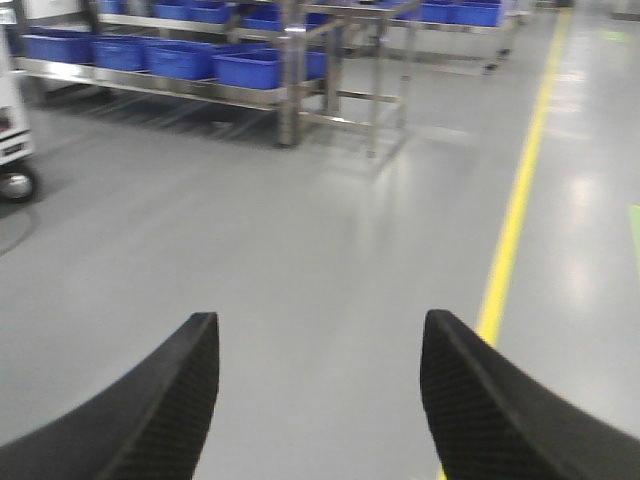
Prompt: Estimate how far from the lens the spot at (367, 260) is. (in feet) Tell me briefly.
Response: The spot at (367, 260) appears at a camera distance of 6 ft.

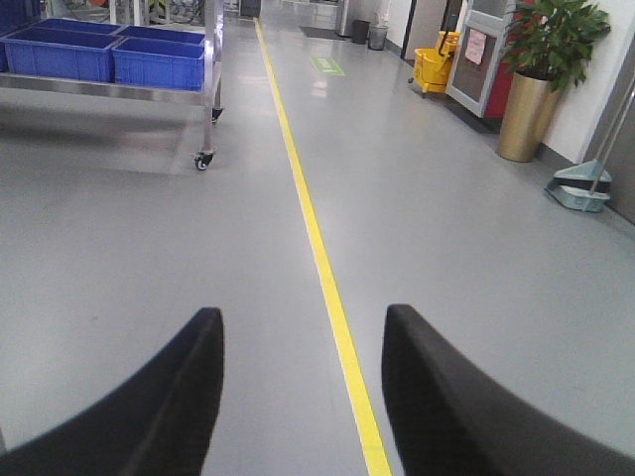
Prompt: Estimate how far from the lens the spot at (283, 145) is. (in feet) Tell me briefly.
Response: The spot at (283, 145) appears at a camera distance of 10 ft.

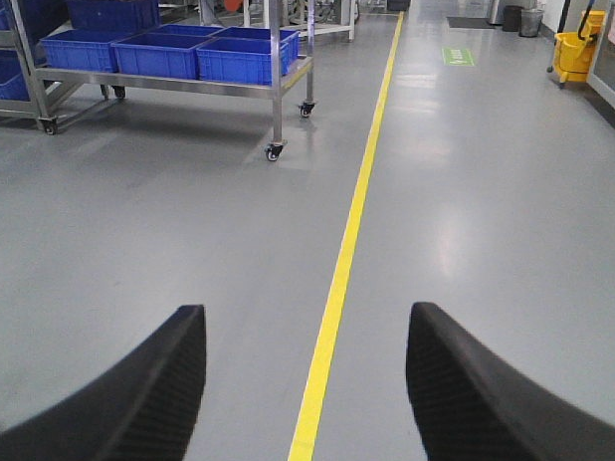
Prompt: Estimate how far from the lens the spot at (115, 129) is. (in feet) Tell me briefly.
Response: The spot at (115, 129) appears at a camera distance of 10 ft.

